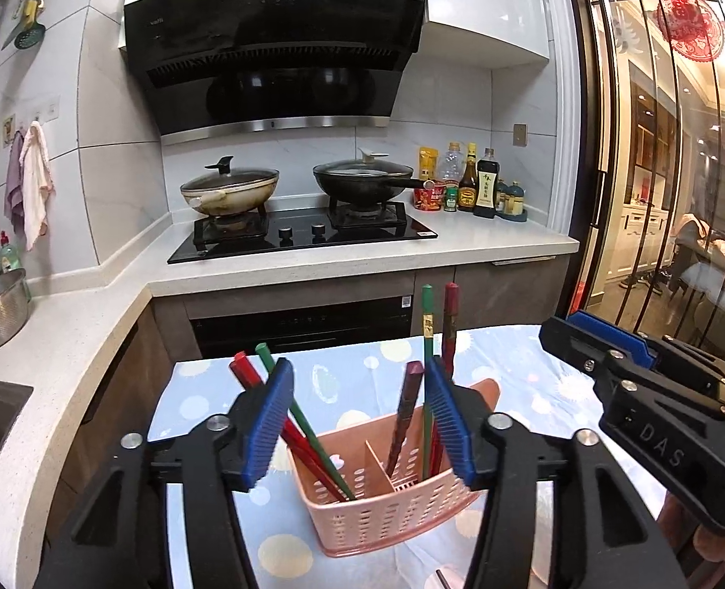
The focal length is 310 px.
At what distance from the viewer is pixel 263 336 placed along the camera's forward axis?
766mm

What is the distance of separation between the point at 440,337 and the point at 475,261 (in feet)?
1.18

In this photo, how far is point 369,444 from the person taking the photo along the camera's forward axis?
22.6 cm

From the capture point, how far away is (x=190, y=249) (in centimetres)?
77.9

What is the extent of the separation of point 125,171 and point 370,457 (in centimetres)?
97.7

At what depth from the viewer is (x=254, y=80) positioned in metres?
0.81

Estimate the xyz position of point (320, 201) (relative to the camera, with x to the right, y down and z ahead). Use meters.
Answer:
(-0.167, -0.371, 1.188)

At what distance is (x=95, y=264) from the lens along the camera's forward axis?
556mm

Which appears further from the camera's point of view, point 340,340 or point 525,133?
point 525,133

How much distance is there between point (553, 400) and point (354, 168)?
0.78 meters

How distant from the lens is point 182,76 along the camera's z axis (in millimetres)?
676

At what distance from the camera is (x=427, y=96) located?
1098mm

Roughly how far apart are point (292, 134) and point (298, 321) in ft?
2.43

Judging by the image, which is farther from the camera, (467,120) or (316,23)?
(467,120)

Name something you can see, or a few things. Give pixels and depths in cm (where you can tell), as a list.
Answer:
- dark maroon chopstick [404,415]
- pink basket [382,518]: 19.1 cm
- pale blue cloth [352,382]: 44.2 cm

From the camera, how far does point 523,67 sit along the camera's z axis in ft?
2.92

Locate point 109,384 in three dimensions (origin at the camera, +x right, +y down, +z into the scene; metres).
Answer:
(-0.451, 0.167, 0.400)

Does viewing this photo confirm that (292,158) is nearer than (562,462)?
No
